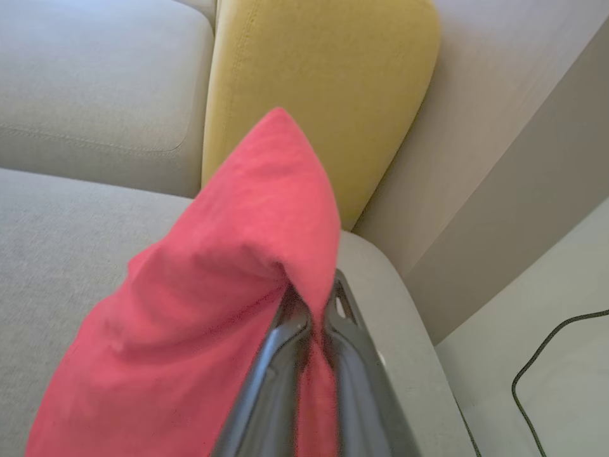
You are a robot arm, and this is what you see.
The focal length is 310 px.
> What's the difference between how far the surface at (228,16) is and how far the surface at (601,87) is from the camera in centimeters?
9 cm
> What's the difference between how far the surface at (122,75) is and how far the surface at (520,68) is from the camera in centimeters?
30 cm
> What is the distance between the surface at (228,16) and the surface at (45,77), measured point to point in centimeters?
38 cm
> In this picture, how far from the camera is the surface at (80,146) in centimeters?
50 cm
> For this image, determine the depth of the surface at (45,77). Measure in centimeters.
56 cm
> What distance separates the surface at (601,87) from the surface at (80,146) in centimeters?
70 cm
> depth from camera for the surface at (538,287)
Measure in centimeters.
54 cm
